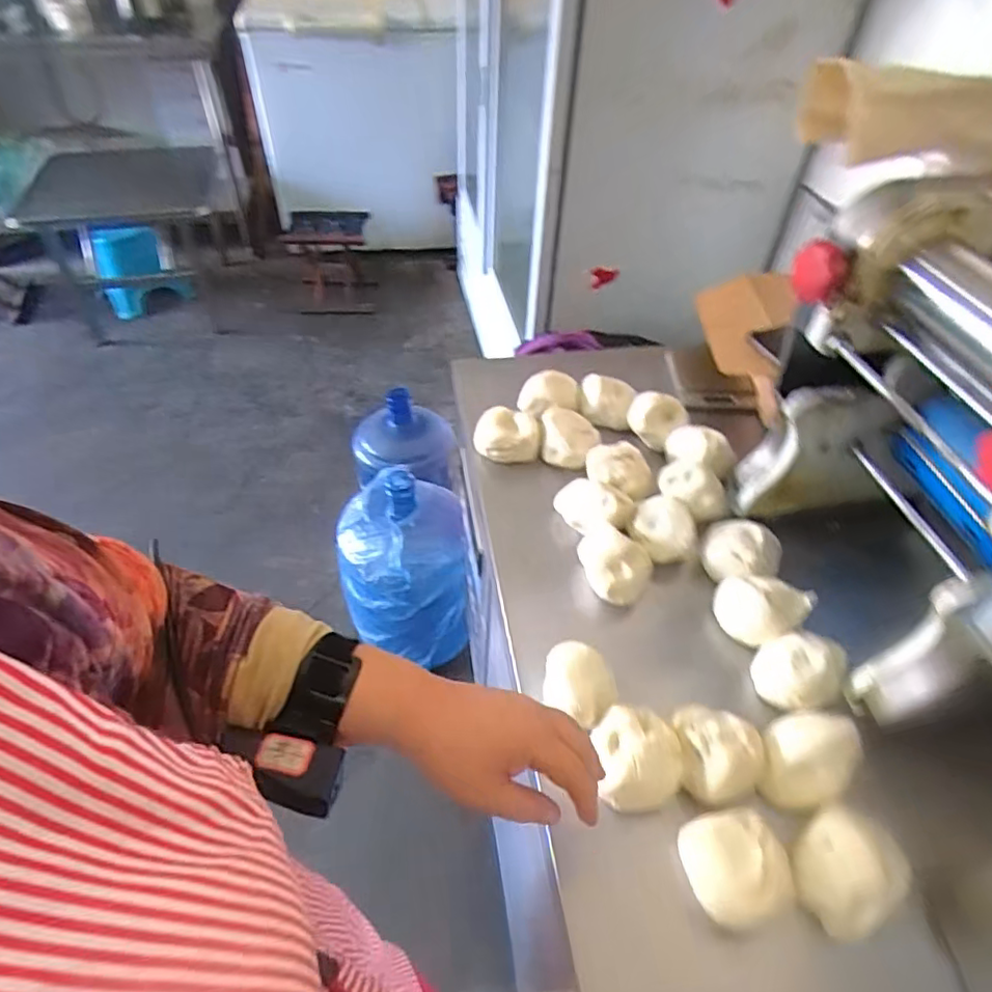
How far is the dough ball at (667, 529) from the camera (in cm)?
65.8
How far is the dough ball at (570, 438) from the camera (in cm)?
74.4
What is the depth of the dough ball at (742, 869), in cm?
44.5
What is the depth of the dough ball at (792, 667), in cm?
55.0
